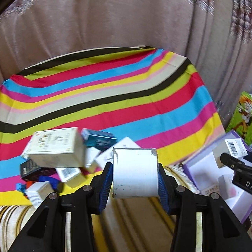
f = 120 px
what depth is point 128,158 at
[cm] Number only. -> 10.6
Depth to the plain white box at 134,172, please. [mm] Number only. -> 100
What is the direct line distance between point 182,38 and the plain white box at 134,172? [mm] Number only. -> 645
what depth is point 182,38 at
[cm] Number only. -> 43.1
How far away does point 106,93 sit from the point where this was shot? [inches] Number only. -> 17.3
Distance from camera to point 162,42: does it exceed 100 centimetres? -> No.
